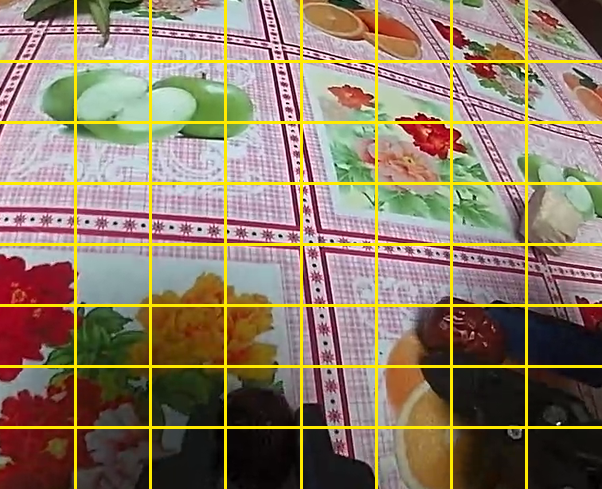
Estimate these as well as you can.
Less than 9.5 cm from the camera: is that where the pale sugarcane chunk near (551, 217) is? Nope.
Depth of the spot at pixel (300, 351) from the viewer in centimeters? Approx. 15 cm.
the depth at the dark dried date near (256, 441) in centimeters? Approx. 11 cm.
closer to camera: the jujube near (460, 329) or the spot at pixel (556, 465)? The spot at pixel (556, 465).
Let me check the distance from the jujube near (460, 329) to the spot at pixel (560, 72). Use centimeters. Approx. 34 cm.
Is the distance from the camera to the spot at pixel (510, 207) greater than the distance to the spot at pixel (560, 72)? Nope.
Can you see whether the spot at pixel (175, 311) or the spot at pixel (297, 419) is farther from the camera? The spot at pixel (175, 311).
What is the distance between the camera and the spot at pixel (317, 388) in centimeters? Approx. 14 cm.
